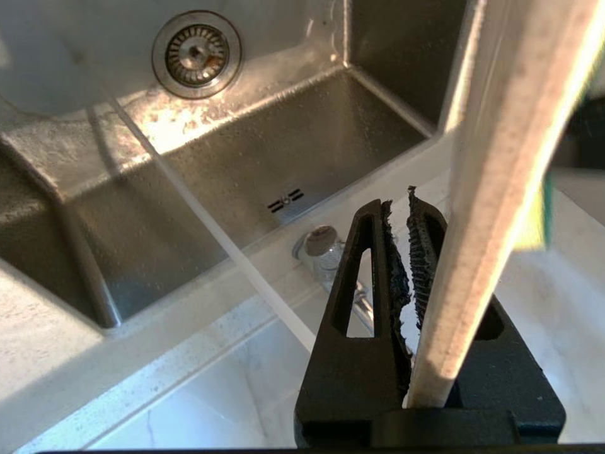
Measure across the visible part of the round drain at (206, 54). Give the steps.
True size: about 11.1 cm
Endpoints: (152, 54), (240, 54)
Apparent size = 240 - 152 = 88 px
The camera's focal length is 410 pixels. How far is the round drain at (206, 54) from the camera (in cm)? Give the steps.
Depth = focal length * true size / apparent size = 410 * 11.1 / 88 = 51.7 cm
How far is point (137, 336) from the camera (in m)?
0.461
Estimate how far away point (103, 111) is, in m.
0.487
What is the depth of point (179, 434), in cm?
48.1
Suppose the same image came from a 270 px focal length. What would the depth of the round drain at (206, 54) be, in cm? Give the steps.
Depth = focal length * true size / apparent size = 270 * 11.1 / 88 = 34.1 cm
